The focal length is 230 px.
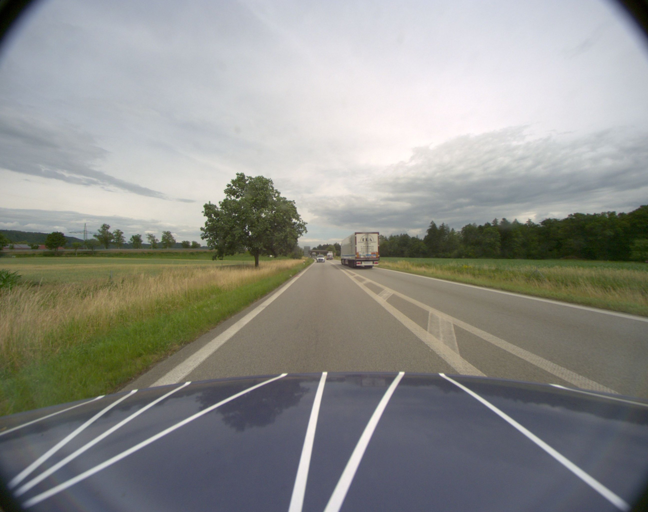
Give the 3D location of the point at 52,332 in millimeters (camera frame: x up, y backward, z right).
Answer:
(-1501, -4602, -5518)

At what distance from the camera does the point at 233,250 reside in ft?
80.3

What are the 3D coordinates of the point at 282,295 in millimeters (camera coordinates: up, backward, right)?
(-1588, -9855, -1867)

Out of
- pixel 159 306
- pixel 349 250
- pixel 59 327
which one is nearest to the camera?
pixel 59 327

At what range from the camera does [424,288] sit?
35.9ft

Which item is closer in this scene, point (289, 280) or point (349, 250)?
point (289, 280)

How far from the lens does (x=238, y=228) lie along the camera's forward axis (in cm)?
2394

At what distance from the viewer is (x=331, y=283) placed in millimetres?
13201

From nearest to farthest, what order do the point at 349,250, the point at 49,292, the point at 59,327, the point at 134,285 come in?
the point at 59,327 → the point at 49,292 → the point at 134,285 → the point at 349,250

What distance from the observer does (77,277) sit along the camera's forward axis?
53.9 feet

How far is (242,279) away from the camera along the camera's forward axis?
52.0ft

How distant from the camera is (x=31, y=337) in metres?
4.19

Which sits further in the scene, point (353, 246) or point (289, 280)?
point (353, 246)

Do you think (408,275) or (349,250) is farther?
(349,250)

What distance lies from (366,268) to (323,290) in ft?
53.2

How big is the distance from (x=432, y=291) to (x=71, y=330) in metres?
11.5

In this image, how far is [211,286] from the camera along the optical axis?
1038 cm

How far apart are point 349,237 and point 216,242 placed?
1538 cm

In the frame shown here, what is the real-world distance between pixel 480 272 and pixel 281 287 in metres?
17.1

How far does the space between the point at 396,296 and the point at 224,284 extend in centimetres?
894

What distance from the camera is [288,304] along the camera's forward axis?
7.92m

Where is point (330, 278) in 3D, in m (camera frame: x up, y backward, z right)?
(-1.41, -16.49, 0.39)

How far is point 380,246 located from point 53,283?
24.0 metres
